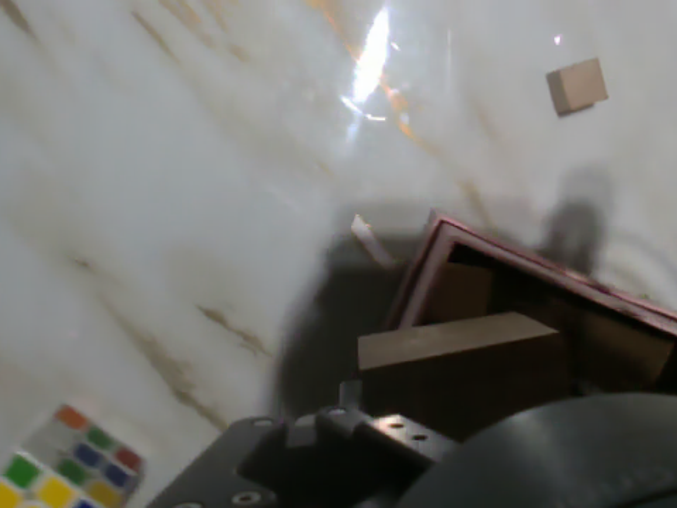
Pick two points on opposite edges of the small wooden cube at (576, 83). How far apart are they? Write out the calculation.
Actual size ~ 2.0 cm
Edges: (571, 67), (584, 107)
Apparent size = sqrt((584 - 571)**2 + (107 - 67)**2) = 42 px
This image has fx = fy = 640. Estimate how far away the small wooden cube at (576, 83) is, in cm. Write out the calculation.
Depth = focal length * actual size / apparent size = 640 * 2.0 / 42 = 30.5 cm
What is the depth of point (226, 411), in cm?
36.0
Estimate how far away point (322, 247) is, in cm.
34.2
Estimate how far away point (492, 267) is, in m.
0.318
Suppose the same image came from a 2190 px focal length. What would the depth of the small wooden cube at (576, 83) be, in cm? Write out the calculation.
Depth = focal length * actual size / apparent size = 2190 * 2.0 / 42 = 104.3 cm
